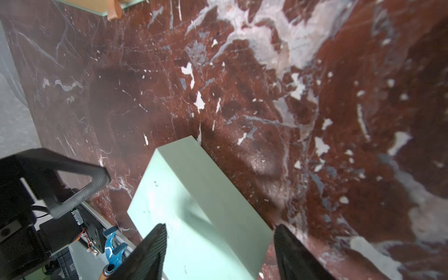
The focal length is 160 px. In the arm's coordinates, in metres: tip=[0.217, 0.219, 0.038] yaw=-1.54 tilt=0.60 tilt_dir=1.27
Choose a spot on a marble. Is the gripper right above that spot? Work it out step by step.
Marble: at (305, 89)
Spot straight below the gripper: (220, 230)
Error right in the image ≈ 0.033 m
Error up in the image ≈ 0.076 m
Image right, in the arm's axes = (cos(yaw), sin(yaw)) = (cos(-1.54), sin(-1.54)) = (0.031, -1.000)
Image up, in the arm's axes = (-sin(yaw), cos(yaw)) = (1.000, 0.031)
Move = error right · image right + error up · image up = 0.033 · (0.031, -1.000) + 0.076 · (1.000, 0.031) = (0.077, -0.031) m
Goal = tip + move = (0.217, 0.219) + (0.077, -0.031) = (0.294, 0.188) m
Length of the move = √(0.077² + (-0.031)²) = 0.083 m
Lined up (within 0.02 m)? 0.083 ≥ 0.02, so no
